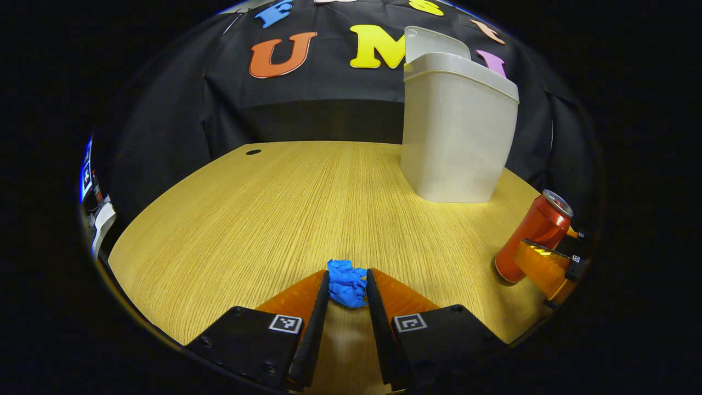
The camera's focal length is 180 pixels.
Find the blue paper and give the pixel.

(347, 283)

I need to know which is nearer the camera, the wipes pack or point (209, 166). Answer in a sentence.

There isn't a wipes pack in this view.

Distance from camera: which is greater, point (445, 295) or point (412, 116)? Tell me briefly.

Point (412, 116), I'd say.

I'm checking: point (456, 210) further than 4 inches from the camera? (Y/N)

Y

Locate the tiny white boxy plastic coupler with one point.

I don't see any tiny white boxy plastic coupler in this image.

